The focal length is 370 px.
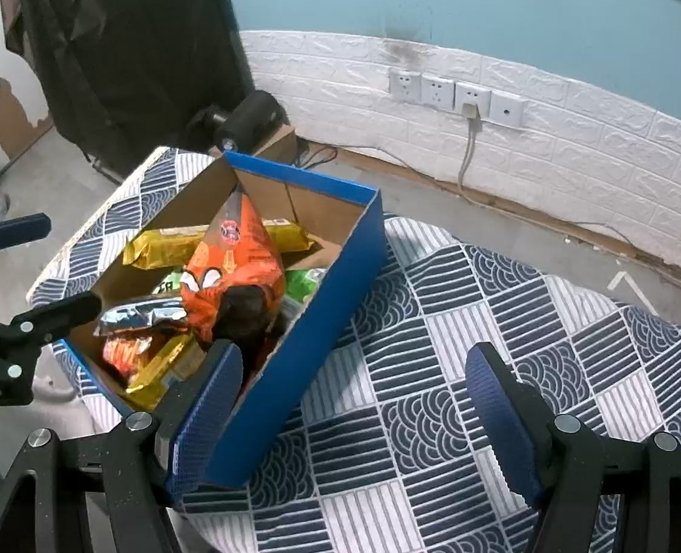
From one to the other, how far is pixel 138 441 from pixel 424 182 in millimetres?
1048

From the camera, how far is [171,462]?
0.07m

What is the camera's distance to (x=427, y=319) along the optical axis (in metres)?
0.38

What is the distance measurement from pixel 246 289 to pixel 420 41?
2.414 ft

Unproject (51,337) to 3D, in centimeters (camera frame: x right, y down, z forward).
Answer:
(-14.5, 3.3, 14.4)

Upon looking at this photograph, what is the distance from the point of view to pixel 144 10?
675 mm

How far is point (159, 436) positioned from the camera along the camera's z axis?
0.08 metres

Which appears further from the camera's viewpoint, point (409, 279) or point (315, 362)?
point (409, 279)

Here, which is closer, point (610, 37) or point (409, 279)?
point (409, 279)

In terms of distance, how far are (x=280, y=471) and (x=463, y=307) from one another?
25.2cm

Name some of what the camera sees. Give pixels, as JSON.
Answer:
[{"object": "tabletop", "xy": [490, 333]}]

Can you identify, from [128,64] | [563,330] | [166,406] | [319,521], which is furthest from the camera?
[128,64]

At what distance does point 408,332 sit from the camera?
1.219 ft

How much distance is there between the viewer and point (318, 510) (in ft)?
0.94

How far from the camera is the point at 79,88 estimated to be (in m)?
0.69

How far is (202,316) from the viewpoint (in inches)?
10.60

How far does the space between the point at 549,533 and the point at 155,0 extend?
1.11 m

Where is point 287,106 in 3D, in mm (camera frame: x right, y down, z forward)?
(-174, -544, 1109)
